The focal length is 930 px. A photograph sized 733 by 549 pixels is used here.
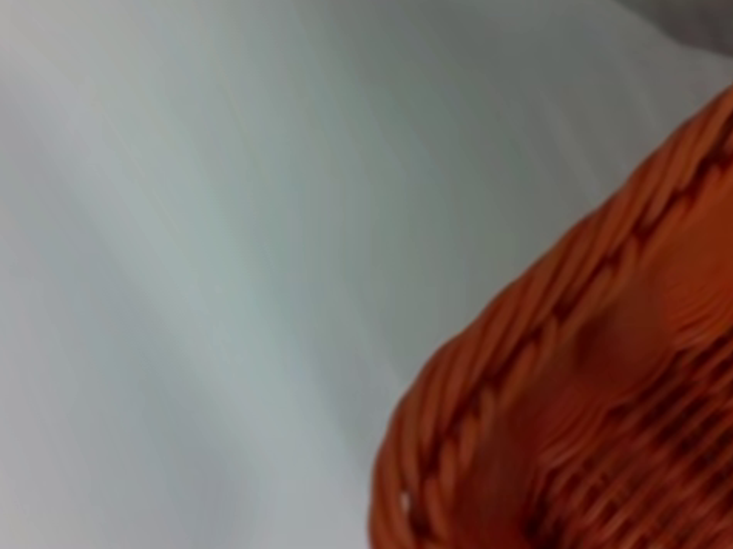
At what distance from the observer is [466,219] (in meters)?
0.259

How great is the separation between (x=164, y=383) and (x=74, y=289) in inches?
1.39

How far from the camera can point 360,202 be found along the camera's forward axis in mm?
259

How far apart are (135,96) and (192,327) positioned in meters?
0.068

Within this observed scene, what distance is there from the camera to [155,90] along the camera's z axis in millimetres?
264

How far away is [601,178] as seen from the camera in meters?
0.262

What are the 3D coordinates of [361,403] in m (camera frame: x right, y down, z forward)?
(-0.001, 0.034, 0.249)

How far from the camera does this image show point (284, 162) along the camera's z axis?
10.27 inches

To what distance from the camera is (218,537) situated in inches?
9.52

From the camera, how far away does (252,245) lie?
0.256m

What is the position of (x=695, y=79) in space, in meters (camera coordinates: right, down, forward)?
(0.095, -0.056, 0.268)

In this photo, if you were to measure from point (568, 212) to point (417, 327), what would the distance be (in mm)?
54

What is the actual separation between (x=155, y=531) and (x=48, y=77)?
0.418 ft

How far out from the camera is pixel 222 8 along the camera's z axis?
269mm

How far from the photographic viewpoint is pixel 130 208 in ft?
0.846

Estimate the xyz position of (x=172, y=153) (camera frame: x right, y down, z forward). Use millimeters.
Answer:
(-54, -34, 261)

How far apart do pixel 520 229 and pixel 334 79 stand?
6.8cm

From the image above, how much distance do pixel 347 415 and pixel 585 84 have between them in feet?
0.381
